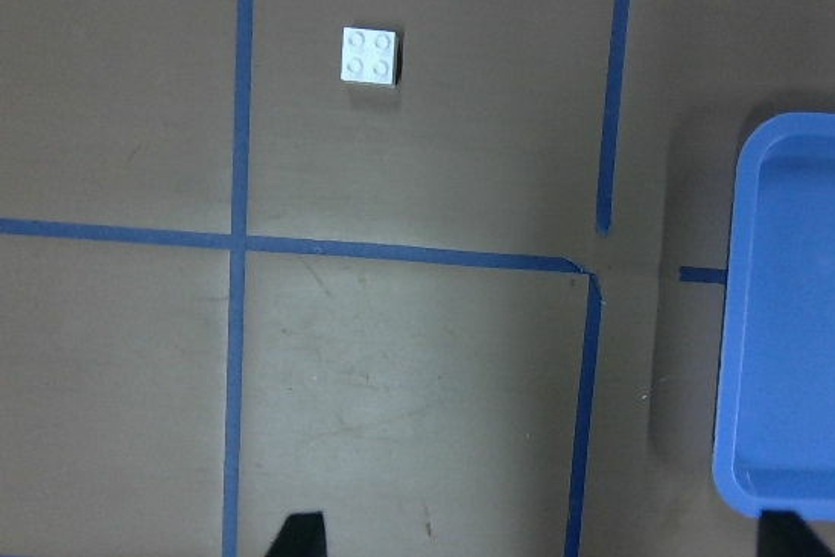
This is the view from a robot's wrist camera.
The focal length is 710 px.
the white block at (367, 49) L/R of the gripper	left
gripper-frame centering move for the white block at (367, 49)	9.2cm to the left and 16.0cm up
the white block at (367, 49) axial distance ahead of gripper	30.1cm
